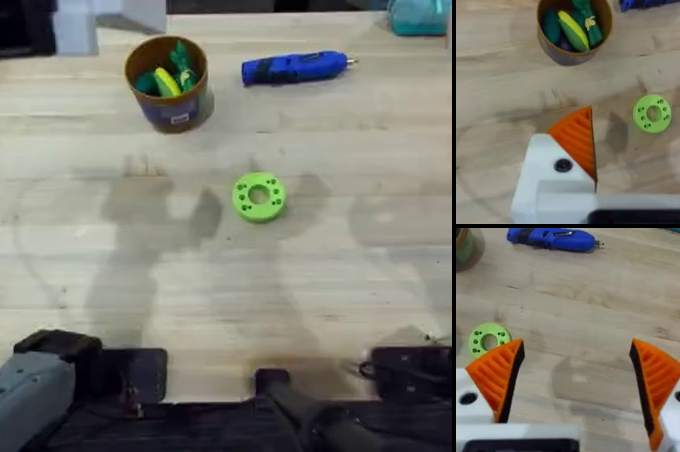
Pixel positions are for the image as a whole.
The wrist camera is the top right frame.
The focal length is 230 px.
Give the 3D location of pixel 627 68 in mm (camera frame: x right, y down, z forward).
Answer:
(149, -109, 566)

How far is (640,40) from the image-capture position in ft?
1.906

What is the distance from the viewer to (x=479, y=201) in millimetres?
483

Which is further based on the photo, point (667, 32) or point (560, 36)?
point (667, 32)

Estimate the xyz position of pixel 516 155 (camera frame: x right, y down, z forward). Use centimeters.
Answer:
(-10.7, 9.1, 50.6)

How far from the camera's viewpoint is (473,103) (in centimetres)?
50.9

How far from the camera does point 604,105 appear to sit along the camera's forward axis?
546 mm

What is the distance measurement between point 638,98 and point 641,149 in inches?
4.92

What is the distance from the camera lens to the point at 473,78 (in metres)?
0.515

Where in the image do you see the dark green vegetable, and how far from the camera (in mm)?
[588, 20], 477 mm

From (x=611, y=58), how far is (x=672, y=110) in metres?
0.204

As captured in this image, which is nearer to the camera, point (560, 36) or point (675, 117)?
point (560, 36)

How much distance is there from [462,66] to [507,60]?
89 mm

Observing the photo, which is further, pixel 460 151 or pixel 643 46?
pixel 643 46

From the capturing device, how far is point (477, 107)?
0.509 m

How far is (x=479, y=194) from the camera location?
0.485 metres

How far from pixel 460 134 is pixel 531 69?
7.75 inches

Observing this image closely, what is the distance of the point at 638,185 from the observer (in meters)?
0.532
